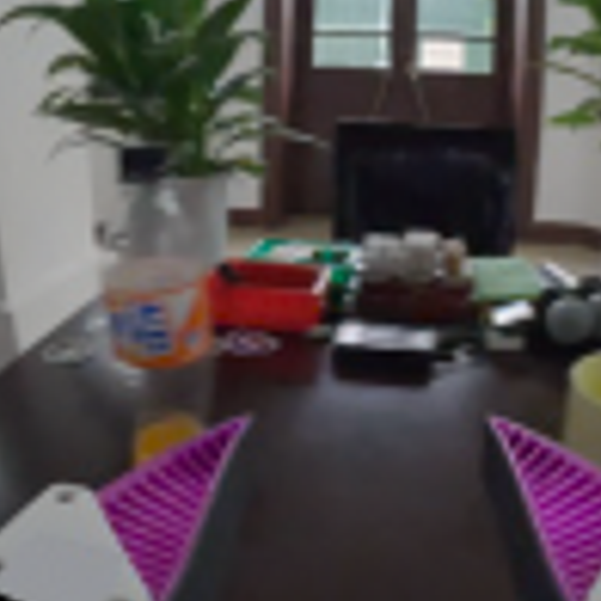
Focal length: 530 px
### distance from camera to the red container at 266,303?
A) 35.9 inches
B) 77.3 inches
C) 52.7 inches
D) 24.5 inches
D

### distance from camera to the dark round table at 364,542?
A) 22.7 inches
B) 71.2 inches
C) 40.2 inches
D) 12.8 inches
D

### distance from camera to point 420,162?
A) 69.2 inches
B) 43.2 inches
B

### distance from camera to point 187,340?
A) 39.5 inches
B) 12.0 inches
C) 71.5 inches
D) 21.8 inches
B

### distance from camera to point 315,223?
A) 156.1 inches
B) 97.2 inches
A

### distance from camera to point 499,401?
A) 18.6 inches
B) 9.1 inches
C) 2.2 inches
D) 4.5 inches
A

